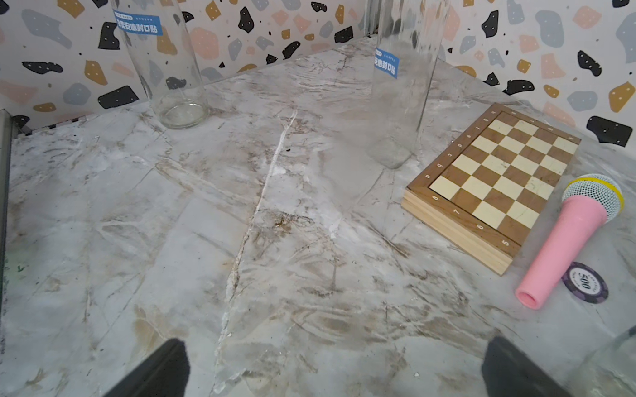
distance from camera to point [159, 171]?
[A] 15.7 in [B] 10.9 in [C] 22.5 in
A
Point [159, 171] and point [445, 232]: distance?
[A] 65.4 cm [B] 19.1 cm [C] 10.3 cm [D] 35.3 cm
D
